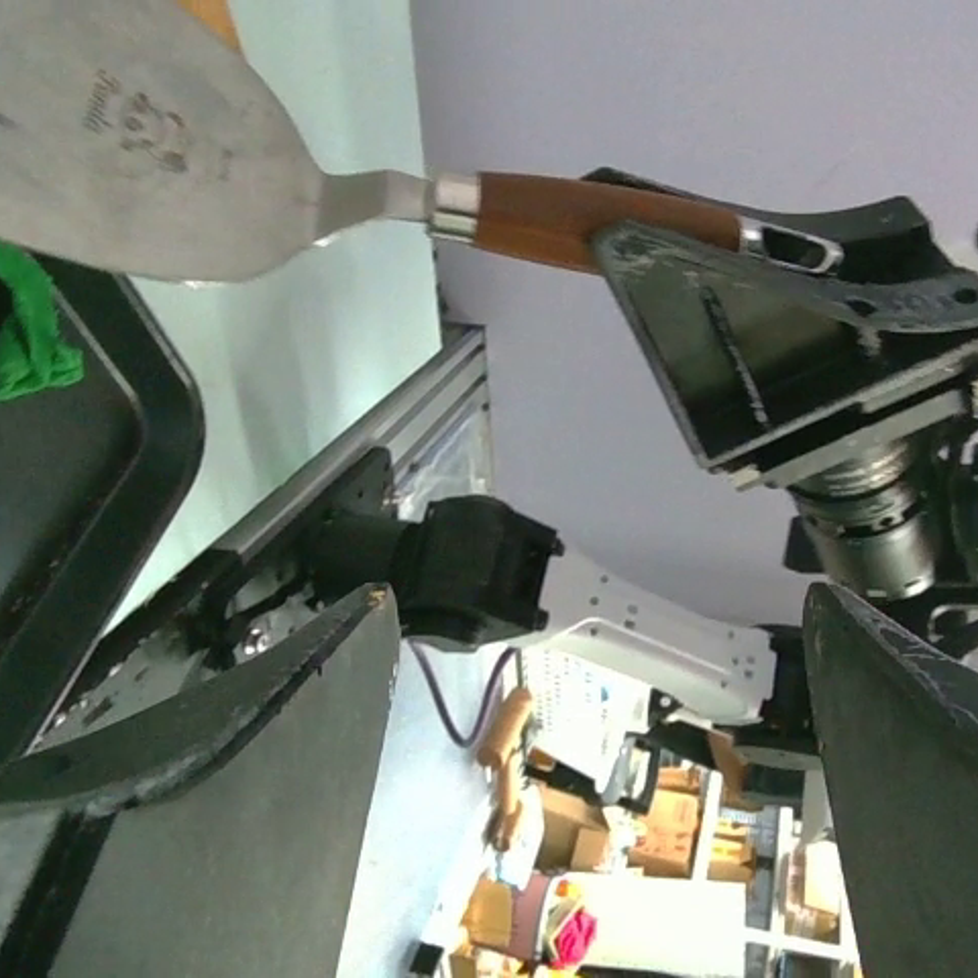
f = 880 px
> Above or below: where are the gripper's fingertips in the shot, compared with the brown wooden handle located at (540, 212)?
In the shot, the gripper's fingertips are below the brown wooden handle located at (540, 212).
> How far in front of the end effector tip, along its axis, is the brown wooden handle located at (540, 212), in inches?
It's 5.0 in.
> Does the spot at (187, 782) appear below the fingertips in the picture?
Yes.
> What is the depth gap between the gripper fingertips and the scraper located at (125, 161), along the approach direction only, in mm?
Close to 98 mm.
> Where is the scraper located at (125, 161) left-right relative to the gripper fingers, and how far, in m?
0.106 m left, approximately.
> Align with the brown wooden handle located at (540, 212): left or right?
Left, I think.
